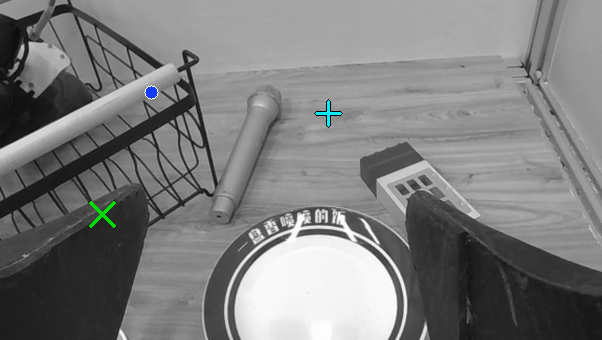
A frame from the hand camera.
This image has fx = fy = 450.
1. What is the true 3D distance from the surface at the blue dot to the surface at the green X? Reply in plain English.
The distance is about 29.6 cm.
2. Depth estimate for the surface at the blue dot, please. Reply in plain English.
The surface at the blue dot sits about 38.9 cm away.
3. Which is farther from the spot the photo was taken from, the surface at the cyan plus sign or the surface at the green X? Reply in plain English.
Looks like the surface at the cyan plus sign.
